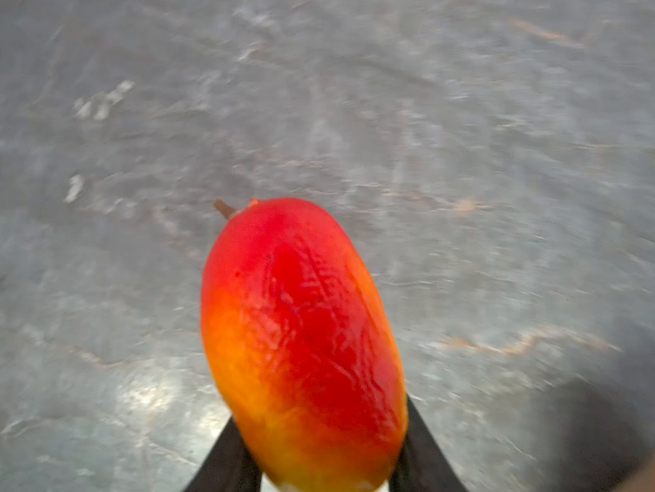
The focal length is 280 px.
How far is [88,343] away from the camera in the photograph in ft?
0.54

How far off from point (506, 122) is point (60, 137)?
12.96 inches

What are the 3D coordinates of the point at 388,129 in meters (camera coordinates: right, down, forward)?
(0.047, -0.084, 0.222)

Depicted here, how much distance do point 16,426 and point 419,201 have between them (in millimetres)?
284

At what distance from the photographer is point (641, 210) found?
0.922ft

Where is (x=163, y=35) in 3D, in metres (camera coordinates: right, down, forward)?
(-0.110, -0.132, 0.187)

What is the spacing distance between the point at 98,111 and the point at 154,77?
0.04 meters

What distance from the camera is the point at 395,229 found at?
21.8 centimetres

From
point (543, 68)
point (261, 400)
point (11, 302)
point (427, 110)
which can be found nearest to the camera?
point (261, 400)

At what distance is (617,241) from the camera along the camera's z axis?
0.27 meters

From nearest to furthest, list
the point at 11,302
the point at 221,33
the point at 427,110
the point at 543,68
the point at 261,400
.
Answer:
the point at 261,400 → the point at 11,302 → the point at 221,33 → the point at 427,110 → the point at 543,68

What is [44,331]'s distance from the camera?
0.16 m

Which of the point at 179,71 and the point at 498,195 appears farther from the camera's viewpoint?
the point at 498,195

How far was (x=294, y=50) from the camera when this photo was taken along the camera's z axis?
20.8cm

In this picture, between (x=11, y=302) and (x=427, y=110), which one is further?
(x=427, y=110)

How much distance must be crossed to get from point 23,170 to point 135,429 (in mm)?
159

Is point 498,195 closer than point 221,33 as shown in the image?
No

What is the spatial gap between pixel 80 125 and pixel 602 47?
448 mm

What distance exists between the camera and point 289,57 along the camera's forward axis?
0.679 feet

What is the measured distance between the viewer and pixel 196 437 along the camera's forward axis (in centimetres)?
17.6

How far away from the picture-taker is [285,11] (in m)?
0.21

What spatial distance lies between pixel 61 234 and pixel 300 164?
15.3 centimetres

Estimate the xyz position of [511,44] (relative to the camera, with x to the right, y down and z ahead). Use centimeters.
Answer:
(16.2, -16.6, 25.7)
